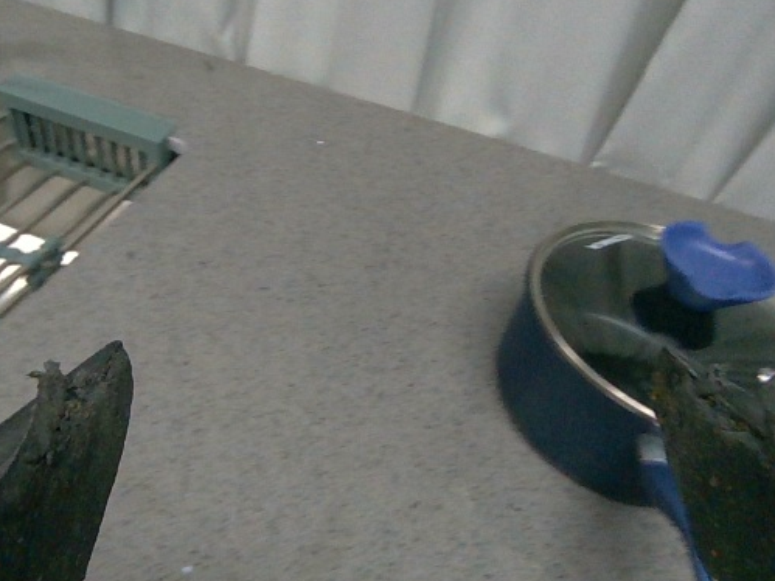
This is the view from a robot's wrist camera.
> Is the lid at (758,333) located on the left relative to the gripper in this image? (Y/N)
N
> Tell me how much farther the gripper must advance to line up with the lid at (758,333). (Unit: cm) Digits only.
21.1
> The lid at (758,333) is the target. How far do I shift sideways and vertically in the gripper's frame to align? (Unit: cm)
right by 24.4, then down by 15.5
